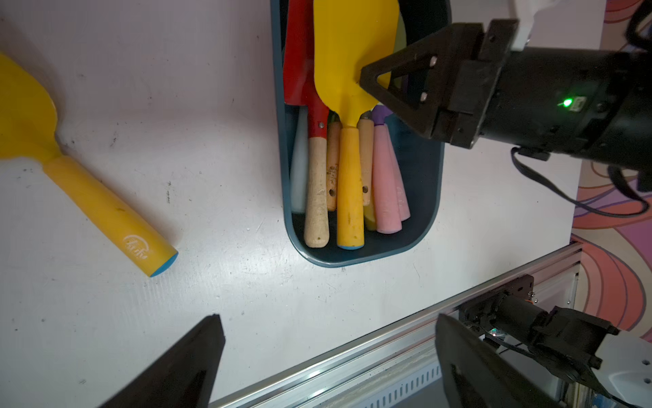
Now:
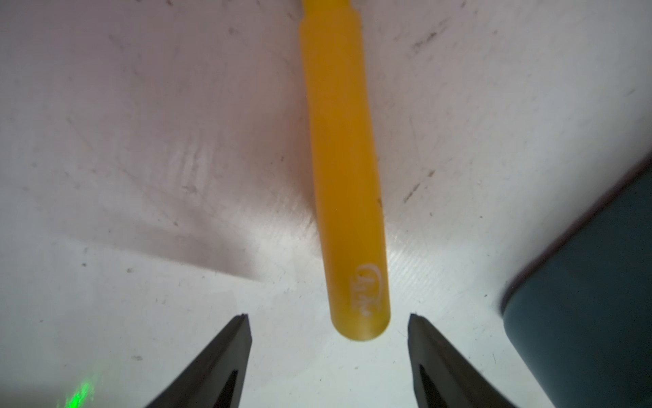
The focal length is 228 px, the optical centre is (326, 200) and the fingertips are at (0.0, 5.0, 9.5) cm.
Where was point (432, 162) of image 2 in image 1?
[164, 178]
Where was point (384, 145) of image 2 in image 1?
[132, 186]
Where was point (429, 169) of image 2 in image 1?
[166, 182]
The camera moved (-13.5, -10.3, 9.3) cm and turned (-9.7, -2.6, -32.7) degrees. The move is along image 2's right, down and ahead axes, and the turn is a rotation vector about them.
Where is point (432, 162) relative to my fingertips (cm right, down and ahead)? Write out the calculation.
Match in image 1: (164, 178)
Lens distortion: small
With the camera's turn undone = (164, 178) rotated by (9.7, 2.6, 32.7) degrees = (218, 56)
Disparity in x = 218 − 432 = -214 px
Pixels from centre = 218 − 326 = -108 px
Depth = (focal length × move right − pixels from centre × move ahead) / disparity = (228 × (-13.5) − (-108) × 9.3) / (-214) = (-3078 − (-1004.4)) / (-214) = -2073.6 / (-214) = 9.7 cm
Right of the camera = (x − centre x) × depth / focal length = (432 − 326) × 9.7 / 228 = 4.5 cm
Down from the camera = (y − centre y) × depth / focal length = (162 − 200) × 9.7 / 228 = -1.6 cm
From the fingertips = (right, down, depth) − fingertips = (4.5, -1.6, 9.7) − (0.0, 5.0, 9.5) = (4.5, -6.6, 0.2) cm
Would closing now pinch that exact spot? no
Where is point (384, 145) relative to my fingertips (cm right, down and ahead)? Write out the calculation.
Match in image 1: (132, 186)
Lens distortion: small
With the camera's turn undone = (132, 186) rotated by (9.7, 2.6, 32.7) degrees = (187, 45)
Disparity in x = 187 − 384 = -197 px
Pixels from centre = 187 − 326 = -139 px
Depth = (focal length × move right − pixels from centre × move ahead) / disparity = (228 × (-13.5) − (-139) × 9.3) / (-197) = (-3078 − (-1292.7)) / (-197) = -1785.3 / (-197) = 9.1 cm
Right of the camera = (x − centre x) × depth / focal length = (384 − 326) × 9.1 / 228 = 2.3 cm
Down from the camera = (y − centre y) × depth / focal length = (145 − 200) × 9.1 / 228 = -2.2 cm
From the fingertips = (right, down, depth) − fingertips = (2.3, -2.2, 9.1) − (0.0, 5.0, 9.5) = (2.3, -7.2, -0.4) cm
Would closing now pinch that exact spot? no
